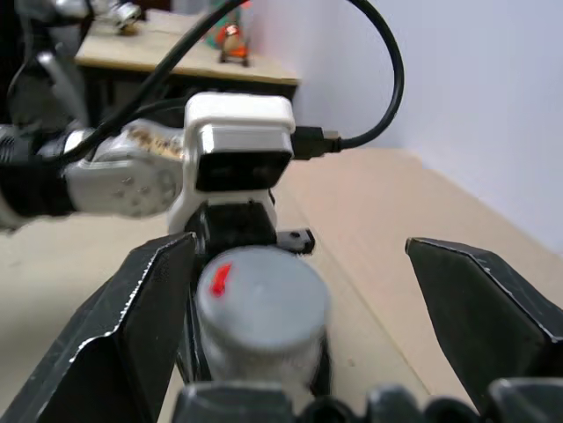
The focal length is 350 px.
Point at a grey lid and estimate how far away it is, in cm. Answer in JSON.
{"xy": [270, 308], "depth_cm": 11.5}
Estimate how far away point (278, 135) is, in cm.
14.4
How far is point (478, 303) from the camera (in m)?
0.072
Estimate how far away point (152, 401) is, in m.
0.067
